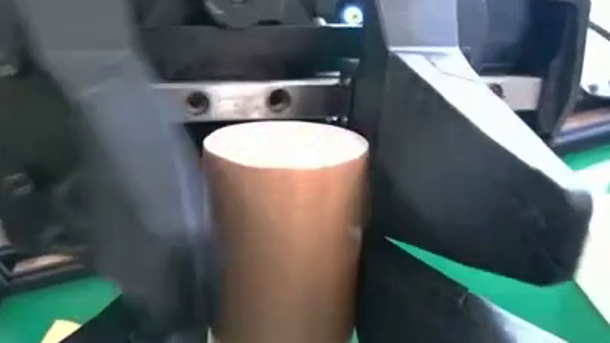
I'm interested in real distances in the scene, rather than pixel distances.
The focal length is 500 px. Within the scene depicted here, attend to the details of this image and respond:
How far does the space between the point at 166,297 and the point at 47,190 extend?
52 mm

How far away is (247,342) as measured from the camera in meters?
0.092

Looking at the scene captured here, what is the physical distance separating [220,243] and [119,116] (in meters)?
0.033

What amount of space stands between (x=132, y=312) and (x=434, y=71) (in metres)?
0.065

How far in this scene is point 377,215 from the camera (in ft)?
0.348

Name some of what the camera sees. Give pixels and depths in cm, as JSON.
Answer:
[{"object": "tan cylinder", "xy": [277, 269], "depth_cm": 8.8}]

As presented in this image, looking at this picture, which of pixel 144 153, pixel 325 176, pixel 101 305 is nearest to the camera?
pixel 144 153

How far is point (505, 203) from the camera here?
68 millimetres

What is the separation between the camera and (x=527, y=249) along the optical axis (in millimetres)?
66

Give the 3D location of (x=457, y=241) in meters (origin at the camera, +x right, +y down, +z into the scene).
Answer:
(0.023, 0.011, 0.080)

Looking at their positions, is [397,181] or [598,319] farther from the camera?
[598,319]

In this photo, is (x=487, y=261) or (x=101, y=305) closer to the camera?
(x=487, y=261)

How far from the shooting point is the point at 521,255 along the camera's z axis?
0.220 ft

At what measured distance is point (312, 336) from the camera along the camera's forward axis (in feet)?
0.303

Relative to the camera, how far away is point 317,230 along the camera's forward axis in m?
0.087

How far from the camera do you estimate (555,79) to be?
14.6 cm

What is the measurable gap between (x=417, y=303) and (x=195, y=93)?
0.070 meters

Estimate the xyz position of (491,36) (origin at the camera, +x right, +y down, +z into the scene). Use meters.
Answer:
(0.052, -0.038, 0.148)
